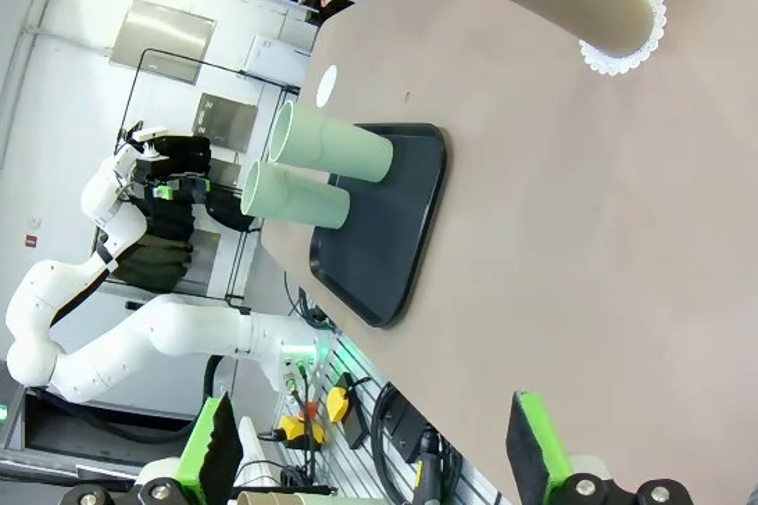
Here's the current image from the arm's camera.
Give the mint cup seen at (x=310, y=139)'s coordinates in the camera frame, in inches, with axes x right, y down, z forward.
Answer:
(-2.5, -6.4, 24.8)
